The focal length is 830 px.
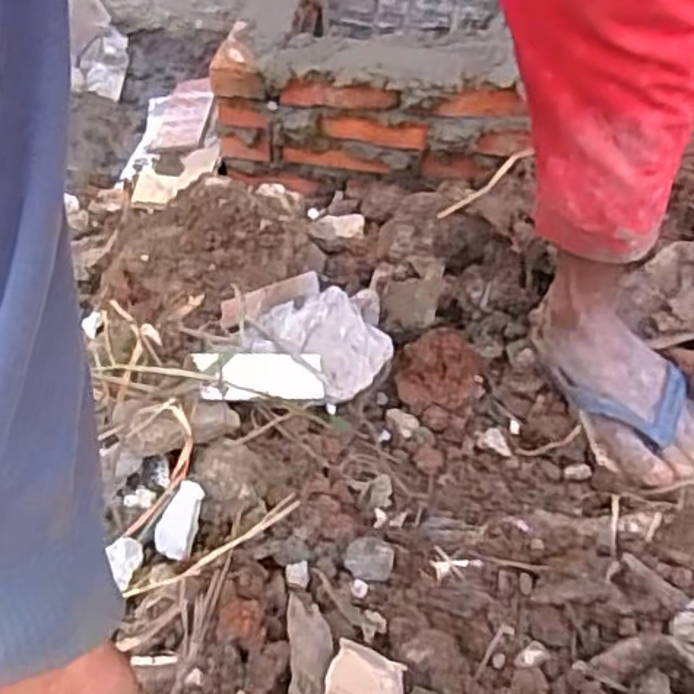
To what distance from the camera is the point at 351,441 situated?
30.67 inches

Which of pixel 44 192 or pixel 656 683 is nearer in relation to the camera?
pixel 44 192

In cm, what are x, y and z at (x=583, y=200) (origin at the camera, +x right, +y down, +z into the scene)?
(19.2, -12.2, 72.1)

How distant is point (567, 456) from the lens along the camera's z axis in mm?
821

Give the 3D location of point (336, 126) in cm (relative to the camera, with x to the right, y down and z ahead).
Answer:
(-1.8, -29.8, 112.2)

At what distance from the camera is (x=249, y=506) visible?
0.641 meters

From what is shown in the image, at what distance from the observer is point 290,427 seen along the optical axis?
29.14 inches

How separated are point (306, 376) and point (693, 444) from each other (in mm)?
360

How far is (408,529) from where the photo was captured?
69.7 cm

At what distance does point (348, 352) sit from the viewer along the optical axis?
803 millimetres

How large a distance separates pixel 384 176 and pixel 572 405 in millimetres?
482

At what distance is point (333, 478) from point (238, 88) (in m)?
0.604

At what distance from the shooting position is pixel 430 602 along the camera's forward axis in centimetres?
56.9

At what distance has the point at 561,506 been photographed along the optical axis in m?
0.761

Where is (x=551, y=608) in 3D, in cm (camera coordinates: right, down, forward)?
(12.5, 16.4, 55.4)

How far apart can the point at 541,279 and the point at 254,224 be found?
32.8cm

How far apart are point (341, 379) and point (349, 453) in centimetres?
7.2

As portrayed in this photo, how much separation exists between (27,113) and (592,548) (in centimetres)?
46.9

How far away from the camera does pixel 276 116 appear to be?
3.678ft
